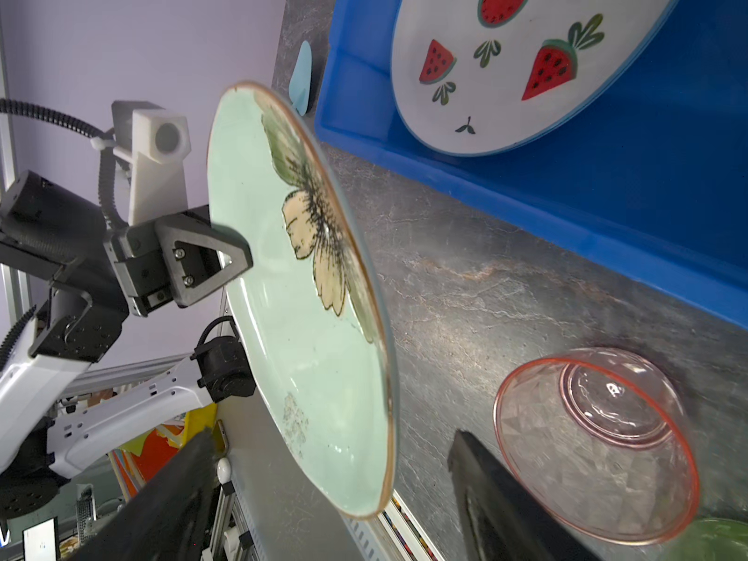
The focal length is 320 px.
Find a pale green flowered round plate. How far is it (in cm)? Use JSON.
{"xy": [306, 302], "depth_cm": 19.0}
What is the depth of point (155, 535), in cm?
6.5
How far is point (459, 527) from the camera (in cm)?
31.6
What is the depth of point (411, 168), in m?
0.223
